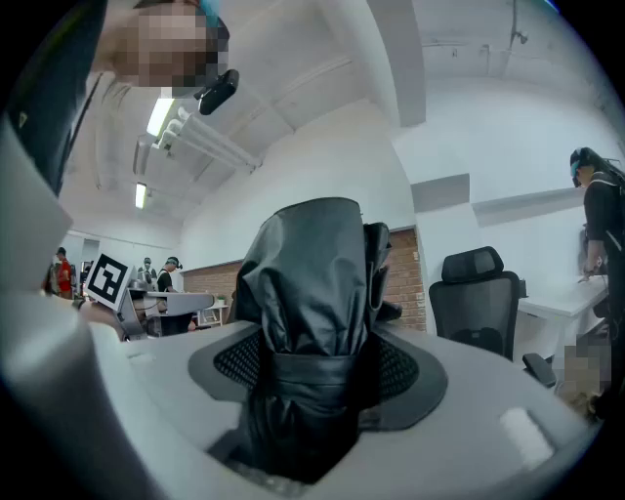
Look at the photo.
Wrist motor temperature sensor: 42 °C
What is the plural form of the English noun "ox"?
Oxen
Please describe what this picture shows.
A wide-angle view of a bright indoor workspace shows a black, leather-like covered object in the foreground, with several people, desks and an office chair around the room.
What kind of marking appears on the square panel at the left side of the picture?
It bears a black-and-white square marker pattern resembling a fiducial tag.
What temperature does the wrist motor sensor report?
42 °C
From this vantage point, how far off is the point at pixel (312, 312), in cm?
8
